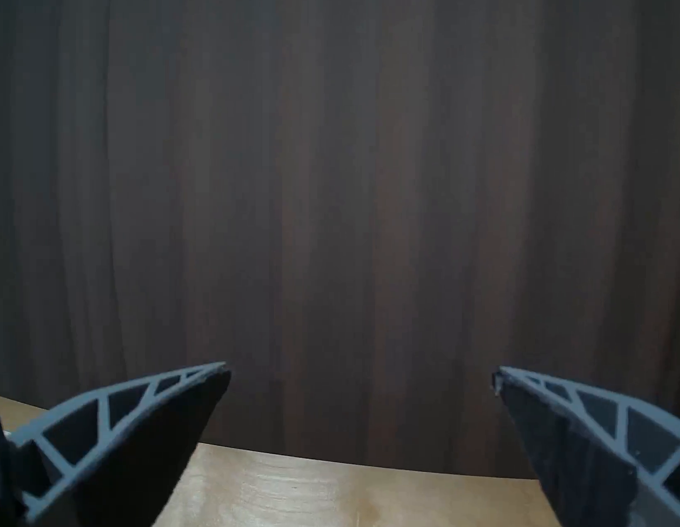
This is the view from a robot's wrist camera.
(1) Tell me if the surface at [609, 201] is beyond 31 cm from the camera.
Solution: yep
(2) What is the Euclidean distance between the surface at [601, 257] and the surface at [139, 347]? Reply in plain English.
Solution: The surface at [139, 347] lies at a distance from the surface at [601, 257] of about 115.9 cm.
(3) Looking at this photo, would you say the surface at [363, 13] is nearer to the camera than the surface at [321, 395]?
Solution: yep
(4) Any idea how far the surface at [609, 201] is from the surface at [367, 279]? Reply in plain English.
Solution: In the real scene, the surface at [609, 201] and the surface at [367, 279] are separated by 54.7 cm, point to point.
